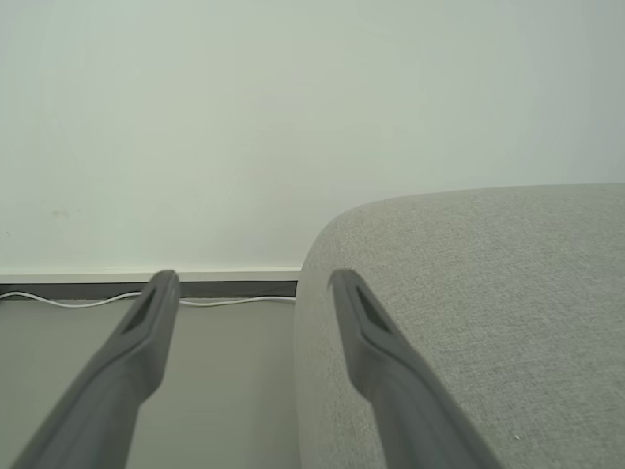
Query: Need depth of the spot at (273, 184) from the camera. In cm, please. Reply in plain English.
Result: From where the picture was taken, the spot at (273, 184) is about 65.9 centimeters away.
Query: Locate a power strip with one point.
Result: I don't see the power strip anywhere in the frame.
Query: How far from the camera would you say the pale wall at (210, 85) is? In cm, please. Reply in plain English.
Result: In camera coordinates, the pale wall at (210, 85) has a depth of 57.0 centimeters.
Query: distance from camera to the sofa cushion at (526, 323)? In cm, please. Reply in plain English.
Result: From where the picture was taken, the sofa cushion at (526, 323) is about 23.2 centimeters away.
